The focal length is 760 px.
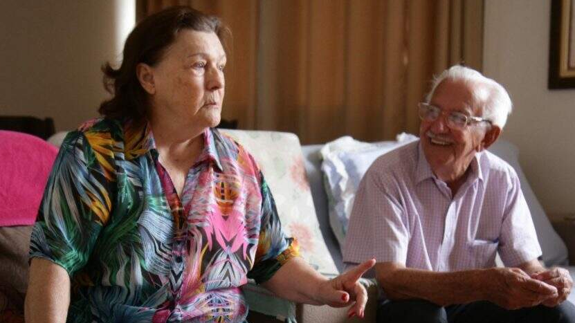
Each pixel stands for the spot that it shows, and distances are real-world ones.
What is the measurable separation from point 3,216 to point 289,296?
642 mm

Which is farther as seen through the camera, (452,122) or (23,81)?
(23,81)

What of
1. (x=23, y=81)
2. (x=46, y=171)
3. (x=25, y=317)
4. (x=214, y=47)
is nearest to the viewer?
(x=25, y=317)

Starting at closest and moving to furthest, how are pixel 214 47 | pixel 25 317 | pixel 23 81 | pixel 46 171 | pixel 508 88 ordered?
pixel 25 317, pixel 214 47, pixel 46 171, pixel 508 88, pixel 23 81

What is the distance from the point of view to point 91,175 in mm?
1328

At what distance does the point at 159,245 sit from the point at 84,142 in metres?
0.23

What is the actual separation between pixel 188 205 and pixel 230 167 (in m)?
0.14

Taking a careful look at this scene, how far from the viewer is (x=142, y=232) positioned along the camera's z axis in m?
1.35

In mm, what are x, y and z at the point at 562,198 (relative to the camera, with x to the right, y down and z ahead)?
(1162, 155, 3213)

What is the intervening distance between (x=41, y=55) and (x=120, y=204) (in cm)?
389

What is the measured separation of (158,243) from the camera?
1.36m

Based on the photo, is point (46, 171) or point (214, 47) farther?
point (46, 171)

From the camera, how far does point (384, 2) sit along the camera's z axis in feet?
11.8

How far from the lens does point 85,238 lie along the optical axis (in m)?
1.31

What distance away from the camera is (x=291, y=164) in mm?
2520

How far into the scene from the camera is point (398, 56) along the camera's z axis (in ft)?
11.6

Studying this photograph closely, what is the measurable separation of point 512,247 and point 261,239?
27.4 inches

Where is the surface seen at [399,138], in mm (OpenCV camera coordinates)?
(435, -89, 2958)

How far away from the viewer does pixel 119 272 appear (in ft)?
4.38

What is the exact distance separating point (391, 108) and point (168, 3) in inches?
67.6

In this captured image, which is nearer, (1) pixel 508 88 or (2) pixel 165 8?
(2) pixel 165 8

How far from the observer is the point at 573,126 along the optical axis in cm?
317

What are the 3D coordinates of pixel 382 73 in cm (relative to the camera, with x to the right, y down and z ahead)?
(45, -41, 359)
